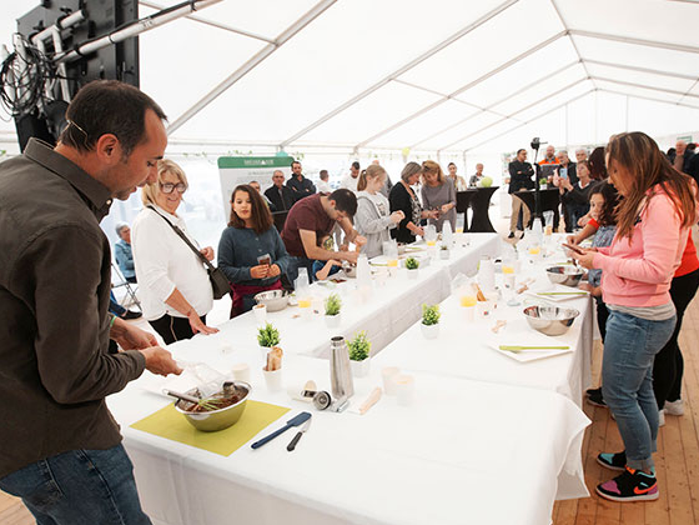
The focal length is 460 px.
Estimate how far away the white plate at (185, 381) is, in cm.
164.9
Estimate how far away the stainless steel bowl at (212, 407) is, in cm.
134.8
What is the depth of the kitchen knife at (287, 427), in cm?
136.7
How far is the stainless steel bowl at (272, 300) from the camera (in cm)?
263.8
